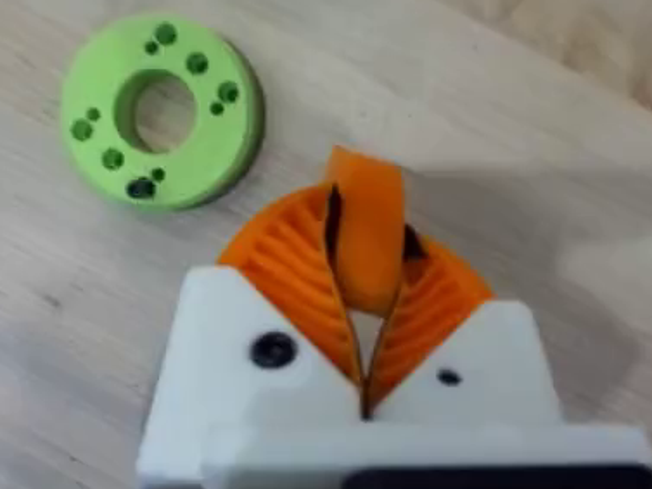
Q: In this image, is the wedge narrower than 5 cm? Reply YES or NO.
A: YES.
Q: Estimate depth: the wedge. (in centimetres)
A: 18.1 cm.
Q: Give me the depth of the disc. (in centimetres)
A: 30.1 cm.
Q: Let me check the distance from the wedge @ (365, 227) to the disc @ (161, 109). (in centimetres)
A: 16.1 cm.
